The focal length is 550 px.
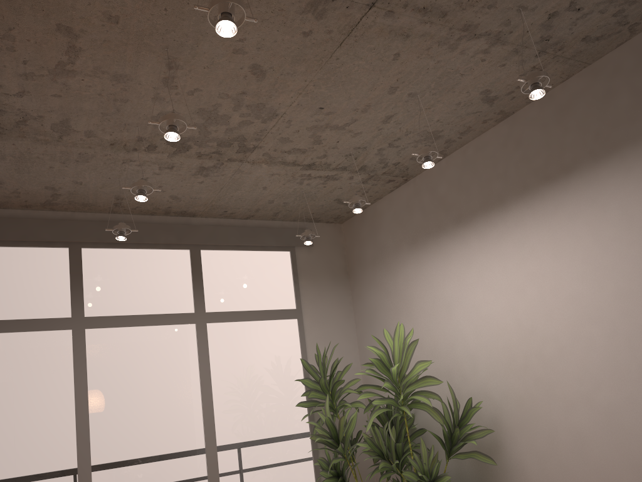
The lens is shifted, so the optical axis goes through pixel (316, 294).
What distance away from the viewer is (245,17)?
6.36ft

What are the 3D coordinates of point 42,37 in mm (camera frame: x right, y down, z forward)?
(-1253, -1174, 2532)

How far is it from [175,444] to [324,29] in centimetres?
346

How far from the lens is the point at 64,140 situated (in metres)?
3.48

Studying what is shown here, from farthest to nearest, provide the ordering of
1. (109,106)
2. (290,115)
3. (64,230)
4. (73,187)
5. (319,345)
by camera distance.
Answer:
(319,345) > (64,230) > (73,187) > (290,115) > (109,106)

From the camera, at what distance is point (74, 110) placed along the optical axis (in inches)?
124

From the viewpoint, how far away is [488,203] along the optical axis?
4065mm

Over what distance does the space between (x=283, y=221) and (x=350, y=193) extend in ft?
2.89

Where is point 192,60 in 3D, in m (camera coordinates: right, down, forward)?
(-0.63, -1.20, 2.83)

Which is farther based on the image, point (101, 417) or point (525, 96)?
point (101, 417)

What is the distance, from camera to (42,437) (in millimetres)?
4245

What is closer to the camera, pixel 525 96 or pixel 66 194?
pixel 525 96

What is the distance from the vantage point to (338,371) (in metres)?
5.11

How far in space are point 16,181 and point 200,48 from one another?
2045 mm

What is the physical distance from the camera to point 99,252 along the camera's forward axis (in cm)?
472

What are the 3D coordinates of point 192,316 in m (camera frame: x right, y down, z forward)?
(-1.12, 0.20, 4.97)

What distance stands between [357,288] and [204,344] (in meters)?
1.69

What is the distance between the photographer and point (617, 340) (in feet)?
10.5

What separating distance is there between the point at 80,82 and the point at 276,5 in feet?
3.76

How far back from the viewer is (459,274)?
4.35m

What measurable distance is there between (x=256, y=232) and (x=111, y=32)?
9.59 ft

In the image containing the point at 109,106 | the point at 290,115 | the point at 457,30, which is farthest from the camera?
the point at 290,115
